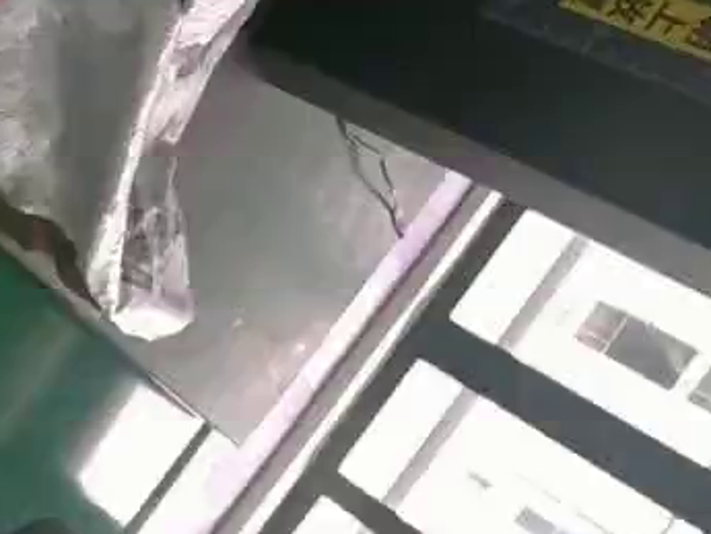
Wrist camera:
In this image, the depth of point [650, 217] is roughly 0.36 m.
Comparing point [244, 188] and point [565, 392], the more distant object is point [565, 392].
Point [462, 277] and point [244, 188] are 2.29 m apart.
Seen from the camera, point [565, 446] lies at a depth of 2.77 m.
